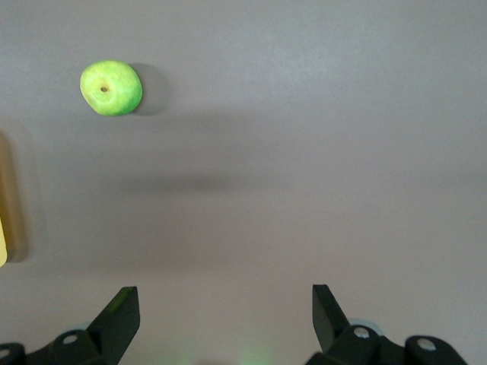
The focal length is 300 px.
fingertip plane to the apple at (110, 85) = 27.0 cm
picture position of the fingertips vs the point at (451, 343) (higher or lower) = higher
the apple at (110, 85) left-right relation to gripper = left
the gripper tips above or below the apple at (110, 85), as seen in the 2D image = below
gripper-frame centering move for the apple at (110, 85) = left: 17.6 cm, then up: 16.8 cm
